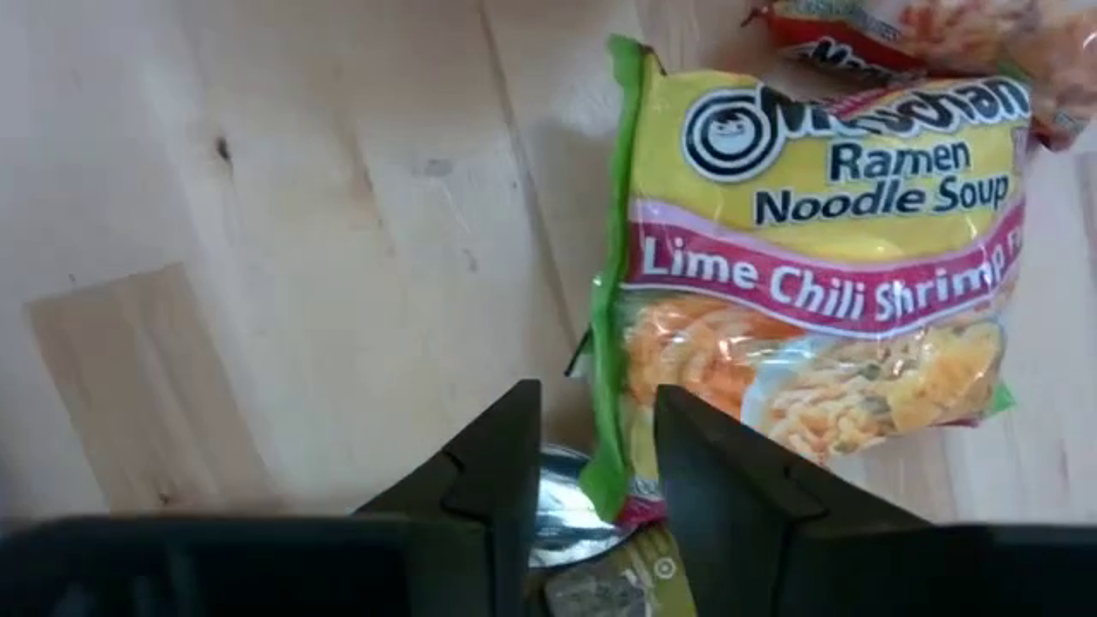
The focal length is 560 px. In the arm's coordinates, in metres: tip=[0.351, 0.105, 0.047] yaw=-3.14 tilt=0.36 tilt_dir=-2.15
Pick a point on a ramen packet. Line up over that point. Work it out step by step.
Ramen packet: pixel (806, 283)
Spot straight below the gripper: (546, 363)
Error right in the image: about 0.051 m
Error up in the image: about 0.024 m
Image right, in the arm's axes = (cos(yaw), sin(yaw)) = (cos(-3.14), sin(-3.14)) = (-1.000, -0.002)
Image up, in the arm's axes = (-sin(yaw), cos(yaw)) = (0.002, -1.000)
Move = error right * image right + error up * image up = 0.051 * (-1.000, -0.002) + 0.024 * (0.002, -1.000) = (-0.051, -0.024) m
New position = tip + move = (0.351, 0.105) + (-0.051, -0.024) = (0.300, 0.081) m
Distance to move = sqrt((-0.051)^2 + (-0.024)^2) = 0.056 m
Already lined up (within 0.02 m)? 0.056 >= 0.02, so no
